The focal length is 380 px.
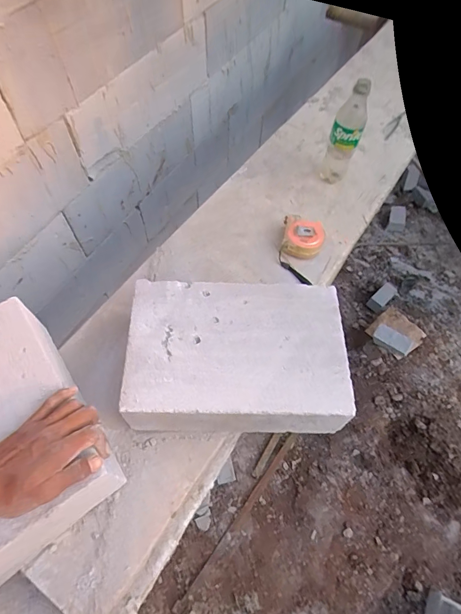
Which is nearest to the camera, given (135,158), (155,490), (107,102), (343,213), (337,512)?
(155,490)

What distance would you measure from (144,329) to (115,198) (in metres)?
0.818

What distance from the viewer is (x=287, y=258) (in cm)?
72.6

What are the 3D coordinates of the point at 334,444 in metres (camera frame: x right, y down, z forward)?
(0.589, 0.773, 2.128)

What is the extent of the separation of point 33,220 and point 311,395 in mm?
816

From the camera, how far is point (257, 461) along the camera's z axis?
2.193m

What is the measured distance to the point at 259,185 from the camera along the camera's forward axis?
0.843 metres

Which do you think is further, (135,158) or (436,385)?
(436,385)

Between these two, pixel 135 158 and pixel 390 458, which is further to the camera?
pixel 390 458

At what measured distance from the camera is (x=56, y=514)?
0.418 meters

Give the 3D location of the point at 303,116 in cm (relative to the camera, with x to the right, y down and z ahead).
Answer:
(19.4, -50.5, 100.0)

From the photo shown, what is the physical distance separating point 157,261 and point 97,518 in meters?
0.420

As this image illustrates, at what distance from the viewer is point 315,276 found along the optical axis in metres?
0.718

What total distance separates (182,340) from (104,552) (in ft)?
0.916

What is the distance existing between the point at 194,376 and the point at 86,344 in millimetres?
232

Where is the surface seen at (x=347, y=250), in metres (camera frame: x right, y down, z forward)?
(0.236, -0.114, 0.759)

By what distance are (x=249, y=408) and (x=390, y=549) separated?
1.958 m

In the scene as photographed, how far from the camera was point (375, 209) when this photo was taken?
32.50 inches

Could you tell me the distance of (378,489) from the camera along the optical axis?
201.1 cm

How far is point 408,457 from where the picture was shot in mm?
2094

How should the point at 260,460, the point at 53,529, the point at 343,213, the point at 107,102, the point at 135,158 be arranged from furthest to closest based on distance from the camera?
1. the point at 260,460
2. the point at 135,158
3. the point at 107,102
4. the point at 343,213
5. the point at 53,529

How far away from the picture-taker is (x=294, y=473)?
212.2 cm

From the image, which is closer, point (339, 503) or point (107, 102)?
point (107, 102)
